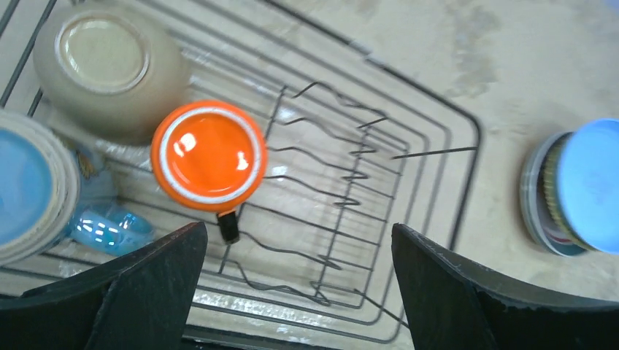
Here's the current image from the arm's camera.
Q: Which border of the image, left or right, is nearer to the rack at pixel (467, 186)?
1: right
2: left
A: 1
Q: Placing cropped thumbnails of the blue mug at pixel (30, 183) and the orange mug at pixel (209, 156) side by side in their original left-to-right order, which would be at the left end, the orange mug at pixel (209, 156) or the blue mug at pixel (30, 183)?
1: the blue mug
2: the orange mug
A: 1
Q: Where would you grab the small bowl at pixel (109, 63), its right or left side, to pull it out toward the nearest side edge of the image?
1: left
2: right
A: 1
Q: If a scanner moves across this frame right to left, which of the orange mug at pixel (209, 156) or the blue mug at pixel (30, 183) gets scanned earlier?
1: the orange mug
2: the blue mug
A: 1
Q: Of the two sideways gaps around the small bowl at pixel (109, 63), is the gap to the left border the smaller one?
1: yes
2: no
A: 1
